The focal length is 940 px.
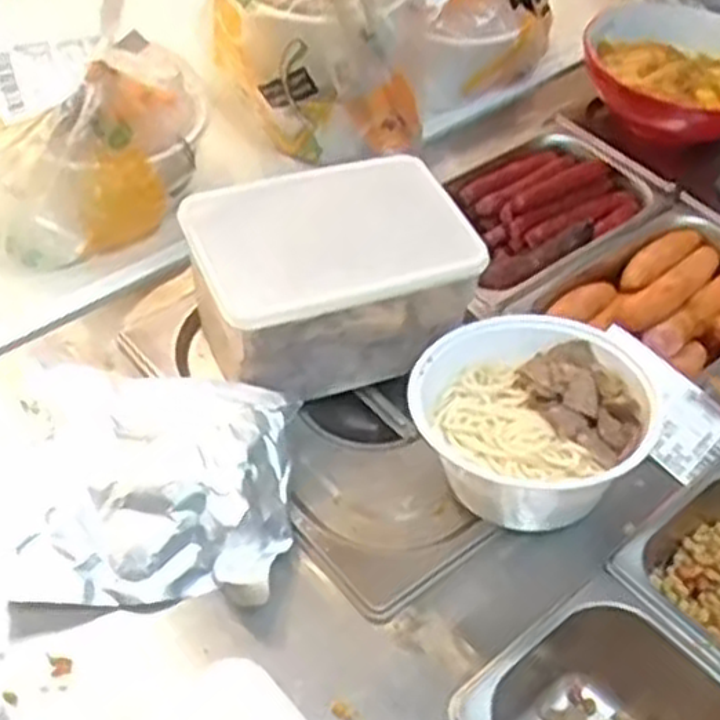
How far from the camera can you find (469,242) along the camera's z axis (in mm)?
695

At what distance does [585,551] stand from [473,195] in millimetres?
393

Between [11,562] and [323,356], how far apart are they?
0.256 meters

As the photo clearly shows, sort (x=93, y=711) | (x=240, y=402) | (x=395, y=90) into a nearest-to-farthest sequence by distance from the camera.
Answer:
(x=93, y=711) → (x=240, y=402) → (x=395, y=90)

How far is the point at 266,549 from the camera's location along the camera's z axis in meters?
0.609

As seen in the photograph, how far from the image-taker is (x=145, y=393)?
0.680 m

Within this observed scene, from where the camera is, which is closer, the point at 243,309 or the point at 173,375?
the point at 243,309

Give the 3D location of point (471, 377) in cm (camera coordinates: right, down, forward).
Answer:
(8.2, 1.3, 69.7)

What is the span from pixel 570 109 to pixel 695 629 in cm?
65.1

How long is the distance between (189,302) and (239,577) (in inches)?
10.36

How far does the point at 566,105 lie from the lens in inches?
42.78

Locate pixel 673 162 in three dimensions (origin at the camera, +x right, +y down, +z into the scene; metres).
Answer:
(0.303, -0.189, 0.932)

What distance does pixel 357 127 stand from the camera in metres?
0.874

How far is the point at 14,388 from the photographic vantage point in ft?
2.238

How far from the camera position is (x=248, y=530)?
608 millimetres

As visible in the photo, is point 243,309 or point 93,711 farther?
point 243,309

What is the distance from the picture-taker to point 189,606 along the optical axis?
0.599 m

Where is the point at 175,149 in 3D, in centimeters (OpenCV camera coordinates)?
(-15.0, -17.0, 78.9)

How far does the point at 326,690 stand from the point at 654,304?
43.9 cm

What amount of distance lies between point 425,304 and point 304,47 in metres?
0.263

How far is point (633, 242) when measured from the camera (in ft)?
2.879

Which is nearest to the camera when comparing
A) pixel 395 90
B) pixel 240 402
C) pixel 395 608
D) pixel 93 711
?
pixel 93 711

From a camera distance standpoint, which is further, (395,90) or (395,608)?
(395,90)
